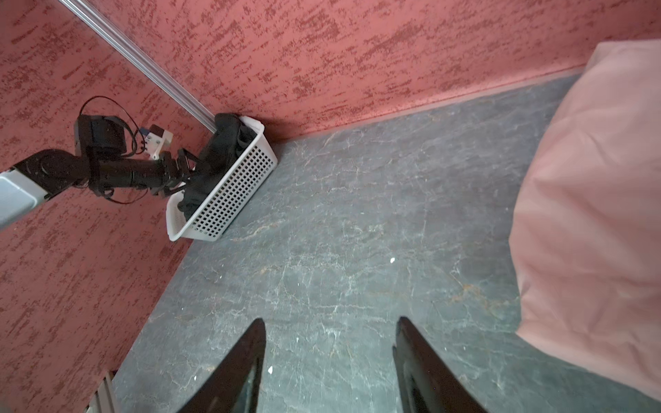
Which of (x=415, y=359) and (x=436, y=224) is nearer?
(x=415, y=359)

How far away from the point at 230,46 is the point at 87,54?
0.402m

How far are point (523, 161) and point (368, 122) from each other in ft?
0.985

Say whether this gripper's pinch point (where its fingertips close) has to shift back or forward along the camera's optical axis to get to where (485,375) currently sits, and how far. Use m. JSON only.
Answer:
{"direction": "forward", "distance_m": 0.125}

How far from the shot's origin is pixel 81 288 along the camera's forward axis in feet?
1.924

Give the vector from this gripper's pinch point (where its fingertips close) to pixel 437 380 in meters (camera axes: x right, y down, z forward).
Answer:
(0.031, -0.005, -0.032)

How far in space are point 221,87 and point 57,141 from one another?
1.305ft

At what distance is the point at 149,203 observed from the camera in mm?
695

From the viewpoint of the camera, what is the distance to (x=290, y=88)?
567 millimetres

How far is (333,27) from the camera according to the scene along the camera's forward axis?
40.8 centimetres

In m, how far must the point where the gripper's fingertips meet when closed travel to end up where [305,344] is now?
0.287

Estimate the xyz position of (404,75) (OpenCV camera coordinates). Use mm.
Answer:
(147, -220, 436)

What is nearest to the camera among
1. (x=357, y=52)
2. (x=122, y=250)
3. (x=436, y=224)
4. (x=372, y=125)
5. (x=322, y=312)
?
(x=436, y=224)

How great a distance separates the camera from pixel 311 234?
1.477 feet

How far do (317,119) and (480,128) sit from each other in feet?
1.284

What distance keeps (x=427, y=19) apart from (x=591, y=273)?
1.165 ft

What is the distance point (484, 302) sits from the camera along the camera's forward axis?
246mm

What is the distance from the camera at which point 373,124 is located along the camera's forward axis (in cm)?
51.0

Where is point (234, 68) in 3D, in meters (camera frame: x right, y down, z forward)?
(-0.230, -0.308, 0.579)

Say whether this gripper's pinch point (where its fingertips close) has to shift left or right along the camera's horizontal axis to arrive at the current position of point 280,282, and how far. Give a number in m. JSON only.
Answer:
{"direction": "left", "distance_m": 0.084}

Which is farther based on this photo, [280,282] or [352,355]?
[280,282]

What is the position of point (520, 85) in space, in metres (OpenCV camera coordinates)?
(0.294, -0.164, 0.351)

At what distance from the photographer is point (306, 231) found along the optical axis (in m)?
0.461

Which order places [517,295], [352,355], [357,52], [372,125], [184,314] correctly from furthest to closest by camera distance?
[184,314], [372,125], [357,52], [352,355], [517,295]

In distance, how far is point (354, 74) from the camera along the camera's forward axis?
1.546ft

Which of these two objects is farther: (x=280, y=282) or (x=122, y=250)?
(x=122, y=250)

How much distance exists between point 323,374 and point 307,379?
1.05 inches
